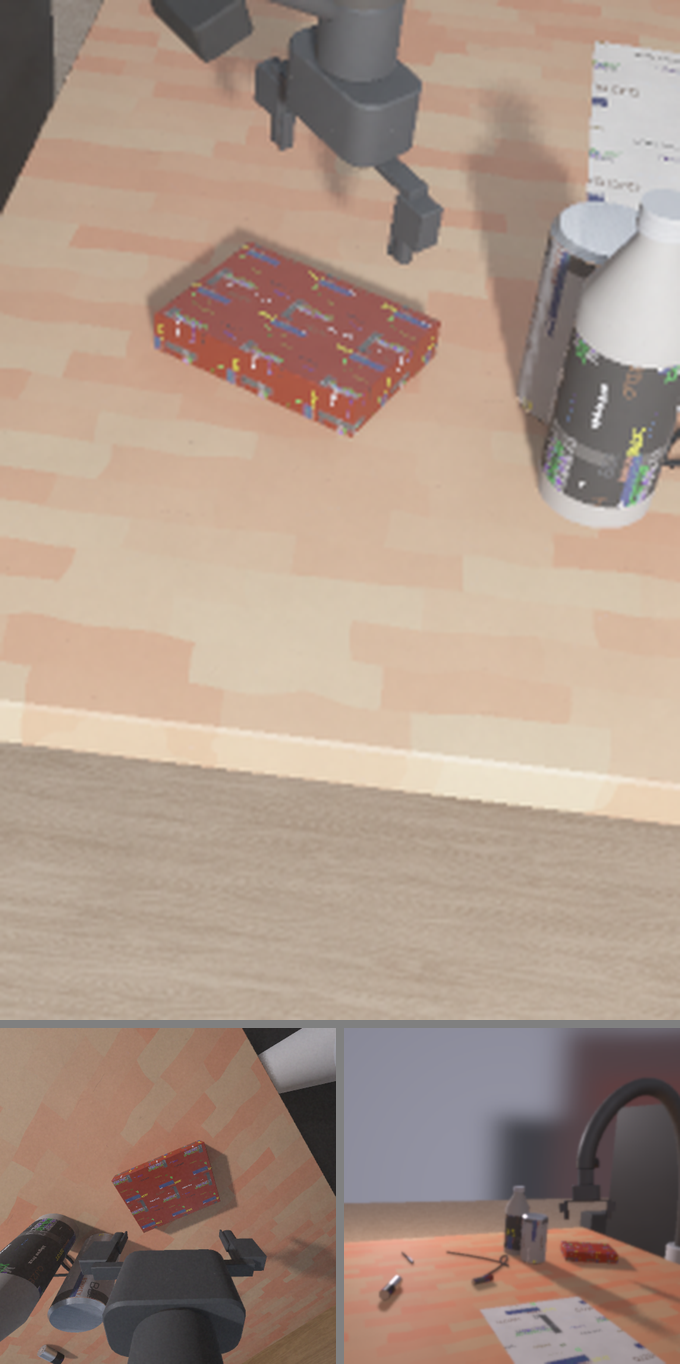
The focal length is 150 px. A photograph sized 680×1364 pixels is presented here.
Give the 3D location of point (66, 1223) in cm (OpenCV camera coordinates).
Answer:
(-15.9, 4.3, 25.5)

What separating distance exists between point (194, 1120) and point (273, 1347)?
35.62 inches

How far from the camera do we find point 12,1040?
173 mm

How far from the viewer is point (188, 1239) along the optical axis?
1.045 ft

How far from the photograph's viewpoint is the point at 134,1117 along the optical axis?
214mm

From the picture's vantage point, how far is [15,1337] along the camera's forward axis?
38.2 centimetres

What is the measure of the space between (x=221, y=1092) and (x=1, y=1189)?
34.2 centimetres

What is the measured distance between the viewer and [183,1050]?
189mm

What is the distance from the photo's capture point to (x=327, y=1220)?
345 mm

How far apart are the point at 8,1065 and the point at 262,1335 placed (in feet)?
3.054

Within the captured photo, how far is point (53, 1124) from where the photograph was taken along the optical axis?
0.209 m

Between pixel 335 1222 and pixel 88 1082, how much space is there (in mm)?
563

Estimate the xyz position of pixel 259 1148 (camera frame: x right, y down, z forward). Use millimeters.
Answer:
(155, -81, 251)

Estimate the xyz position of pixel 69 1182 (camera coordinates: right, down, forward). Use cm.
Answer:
(-14.7, -2.1, 24.3)

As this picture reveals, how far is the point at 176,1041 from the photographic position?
185 millimetres

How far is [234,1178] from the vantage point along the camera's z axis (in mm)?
271

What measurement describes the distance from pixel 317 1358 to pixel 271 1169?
2.384 feet
